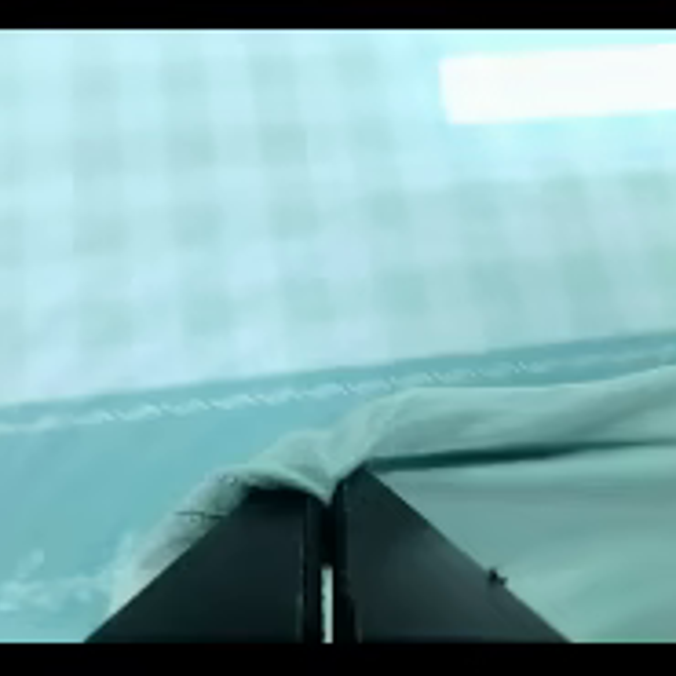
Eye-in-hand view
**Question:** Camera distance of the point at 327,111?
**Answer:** Somewhere near 30.7 inches.

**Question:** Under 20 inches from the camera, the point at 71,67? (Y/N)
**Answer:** N.

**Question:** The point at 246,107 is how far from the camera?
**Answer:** Roughly 30.5 inches from the viewpoint.

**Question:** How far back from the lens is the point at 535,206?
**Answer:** 29.7 inches or so.

